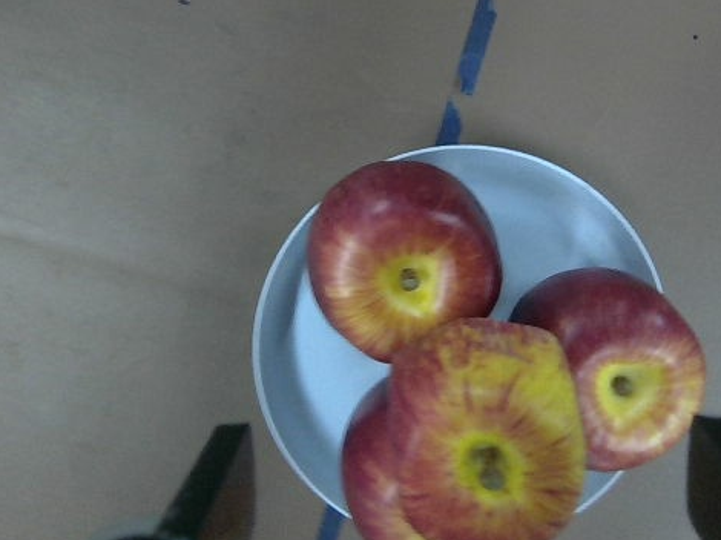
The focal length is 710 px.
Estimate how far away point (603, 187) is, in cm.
32.2
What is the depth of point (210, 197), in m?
0.313
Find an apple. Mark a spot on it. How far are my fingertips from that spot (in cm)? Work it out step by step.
Where the fingertips would meet: pixel (467, 439), depth ≈ 16.0 cm
Apple: pixel (634, 353), depth ≈ 26.2 cm
Ahead = object depth - fingertip depth = 26.2 - 16.0 = 10.2 cm
Right of the fingertips ≈ 6.9 cm
Down from the fingertips ≈ 0.5 cm
Distance = sqrt(ahead^2 + right^2 + down^2) = sqrt(10.2^2 + 6.9^2 + 0.5^2) = 12.3 cm
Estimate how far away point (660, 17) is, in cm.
31.4
